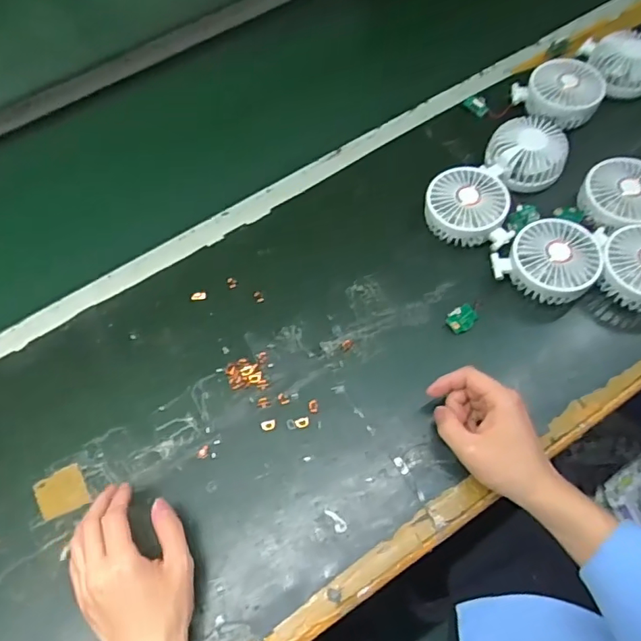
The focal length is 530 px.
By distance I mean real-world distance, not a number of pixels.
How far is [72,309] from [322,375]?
0.299m

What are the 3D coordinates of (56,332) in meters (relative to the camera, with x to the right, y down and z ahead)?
(-0.291, 0.013, 0.581)

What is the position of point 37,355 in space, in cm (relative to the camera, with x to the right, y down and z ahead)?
(-30.5, 3.7, 56.9)

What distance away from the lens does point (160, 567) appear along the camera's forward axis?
0.424 meters

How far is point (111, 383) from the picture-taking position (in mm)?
549

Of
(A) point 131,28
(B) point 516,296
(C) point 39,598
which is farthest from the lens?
(A) point 131,28

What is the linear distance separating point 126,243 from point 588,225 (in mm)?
535

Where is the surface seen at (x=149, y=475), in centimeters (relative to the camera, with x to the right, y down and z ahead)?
(-16.3, 14.7, 50.3)

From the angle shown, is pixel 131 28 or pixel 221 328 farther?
pixel 131 28

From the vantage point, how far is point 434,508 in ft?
1.556

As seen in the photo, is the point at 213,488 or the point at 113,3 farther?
the point at 113,3

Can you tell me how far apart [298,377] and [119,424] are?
0.186 metres

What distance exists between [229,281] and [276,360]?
0.111 m

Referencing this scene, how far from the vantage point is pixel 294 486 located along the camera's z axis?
495mm

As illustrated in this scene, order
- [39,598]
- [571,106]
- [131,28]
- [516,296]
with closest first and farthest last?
[39,598] → [516,296] → [571,106] → [131,28]

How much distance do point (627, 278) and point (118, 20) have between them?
934mm

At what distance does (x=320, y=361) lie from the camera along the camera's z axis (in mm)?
542

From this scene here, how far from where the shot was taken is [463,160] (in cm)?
63.7

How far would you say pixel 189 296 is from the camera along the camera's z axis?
1.924 ft

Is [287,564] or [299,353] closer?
[287,564]

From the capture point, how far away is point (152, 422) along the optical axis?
527 mm

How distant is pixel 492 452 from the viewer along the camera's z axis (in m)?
0.438

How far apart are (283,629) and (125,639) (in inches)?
4.91
